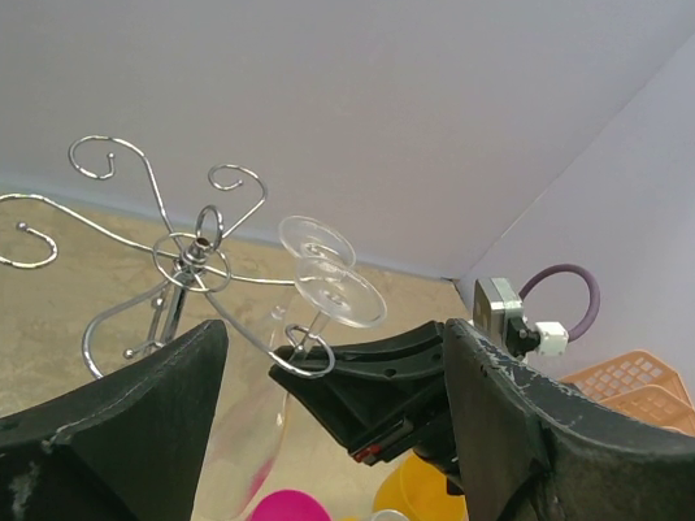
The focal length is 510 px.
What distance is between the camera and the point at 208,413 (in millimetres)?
131

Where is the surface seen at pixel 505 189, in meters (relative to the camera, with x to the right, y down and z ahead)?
(0.336, -0.152, 1.055)

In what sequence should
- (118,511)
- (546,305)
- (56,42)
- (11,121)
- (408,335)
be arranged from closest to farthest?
(118,511) → (408,335) → (56,42) → (11,121) → (546,305)

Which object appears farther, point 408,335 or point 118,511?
point 408,335

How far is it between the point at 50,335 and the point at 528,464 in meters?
0.660

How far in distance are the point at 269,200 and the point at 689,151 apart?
74.6cm

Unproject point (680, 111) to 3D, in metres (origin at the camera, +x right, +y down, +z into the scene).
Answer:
(0.599, -0.269, 0.875)

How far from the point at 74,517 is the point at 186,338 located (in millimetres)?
57

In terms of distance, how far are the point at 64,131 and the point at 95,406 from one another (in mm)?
760

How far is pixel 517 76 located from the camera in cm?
84.9

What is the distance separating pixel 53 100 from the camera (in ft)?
2.245

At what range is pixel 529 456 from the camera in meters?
0.074

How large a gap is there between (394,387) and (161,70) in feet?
1.878

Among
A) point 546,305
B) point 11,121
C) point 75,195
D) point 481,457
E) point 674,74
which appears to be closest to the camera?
point 481,457

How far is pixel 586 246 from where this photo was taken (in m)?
0.991

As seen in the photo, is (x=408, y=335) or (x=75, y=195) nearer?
(x=408, y=335)

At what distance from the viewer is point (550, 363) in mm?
1017

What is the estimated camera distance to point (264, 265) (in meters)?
0.902

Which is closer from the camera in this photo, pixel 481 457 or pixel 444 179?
pixel 481 457

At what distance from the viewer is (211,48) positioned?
2.254 feet

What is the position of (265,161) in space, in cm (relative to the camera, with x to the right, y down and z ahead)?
(-13.7, -16.6, 84.6)

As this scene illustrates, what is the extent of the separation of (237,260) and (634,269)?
71.6 cm

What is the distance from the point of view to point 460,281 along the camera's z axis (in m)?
1.244
